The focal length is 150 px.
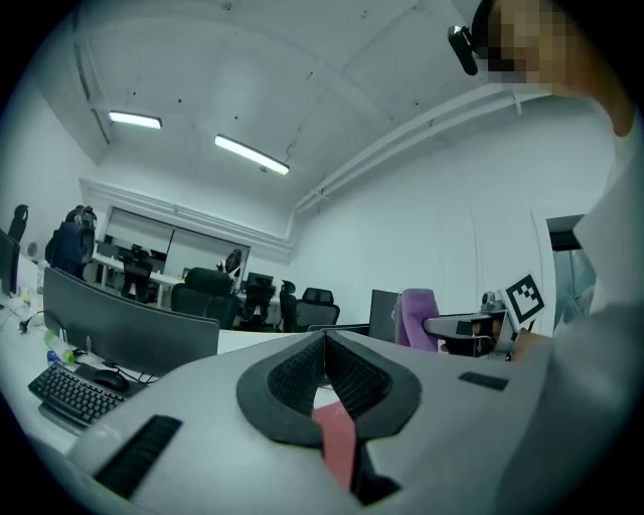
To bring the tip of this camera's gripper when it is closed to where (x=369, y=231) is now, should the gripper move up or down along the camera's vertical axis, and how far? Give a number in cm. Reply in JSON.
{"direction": "up", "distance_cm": 38.2}

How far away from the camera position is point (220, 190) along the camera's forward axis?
106.84 inches

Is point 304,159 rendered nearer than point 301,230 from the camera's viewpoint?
Yes

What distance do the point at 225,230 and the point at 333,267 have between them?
247.1 centimetres

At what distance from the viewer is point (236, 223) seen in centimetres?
264.9

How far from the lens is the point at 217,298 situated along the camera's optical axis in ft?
3.306

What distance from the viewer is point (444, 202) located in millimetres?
1200

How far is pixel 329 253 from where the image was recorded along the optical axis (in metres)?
2.561

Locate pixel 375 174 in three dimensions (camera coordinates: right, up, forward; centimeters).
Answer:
(81.1, 125.9, 209.1)

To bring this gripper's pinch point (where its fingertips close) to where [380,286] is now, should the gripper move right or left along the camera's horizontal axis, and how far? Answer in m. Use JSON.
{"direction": "right", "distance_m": 0.637}

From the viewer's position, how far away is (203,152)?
2.201 m

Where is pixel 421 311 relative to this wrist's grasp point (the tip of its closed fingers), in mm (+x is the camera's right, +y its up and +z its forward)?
(153, -36, 107)

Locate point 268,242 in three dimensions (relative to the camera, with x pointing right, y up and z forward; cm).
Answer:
(-129.3, 32.9, 348.4)

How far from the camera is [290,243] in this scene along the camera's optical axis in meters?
3.739

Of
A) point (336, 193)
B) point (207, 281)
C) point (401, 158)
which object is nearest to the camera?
point (207, 281)

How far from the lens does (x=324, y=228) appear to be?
290.5 cm

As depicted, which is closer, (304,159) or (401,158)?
(401,158)

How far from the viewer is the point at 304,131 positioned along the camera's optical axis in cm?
196.0

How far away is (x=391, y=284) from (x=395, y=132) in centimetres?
165.5

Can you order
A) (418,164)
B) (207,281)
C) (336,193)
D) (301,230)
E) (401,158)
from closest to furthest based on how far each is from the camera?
1. (207,281)
2. (418,164)
3. (401,158)
4. (336,193)
5. (301,230)

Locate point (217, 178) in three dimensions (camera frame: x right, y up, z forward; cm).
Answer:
(-224.2, 167.8, 267.0)

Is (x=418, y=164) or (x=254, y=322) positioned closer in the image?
(x=418, y=164)

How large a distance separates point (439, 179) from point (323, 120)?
175.1 cm

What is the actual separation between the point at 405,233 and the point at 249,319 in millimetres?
2706

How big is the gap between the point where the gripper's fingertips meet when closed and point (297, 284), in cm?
322.0

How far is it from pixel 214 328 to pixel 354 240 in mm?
1956

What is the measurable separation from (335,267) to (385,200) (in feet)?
3.931
